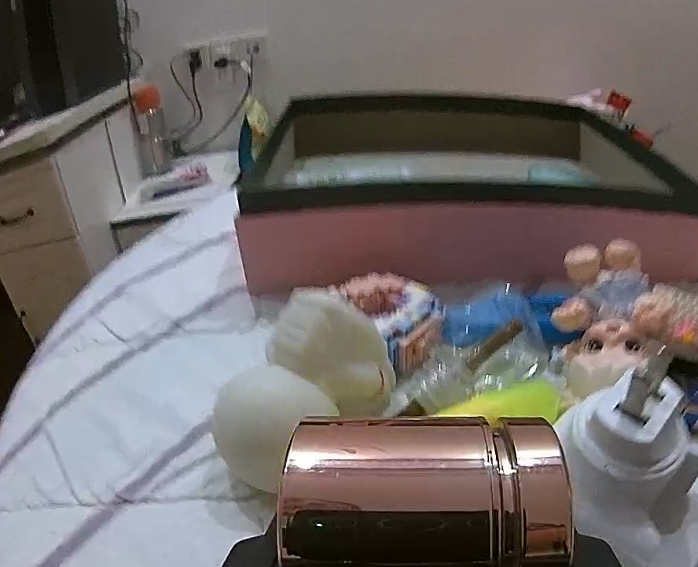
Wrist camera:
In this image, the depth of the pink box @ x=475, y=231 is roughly 24.1 centimeters.
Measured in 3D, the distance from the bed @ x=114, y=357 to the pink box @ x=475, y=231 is 19.2 centimeters.
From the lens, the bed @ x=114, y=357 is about 22.1 centimeters away.
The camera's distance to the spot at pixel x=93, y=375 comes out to 21.1 centimeters.
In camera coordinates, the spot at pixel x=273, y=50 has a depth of 123.5 centimeters.
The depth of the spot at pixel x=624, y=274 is 17.7 centimeters.
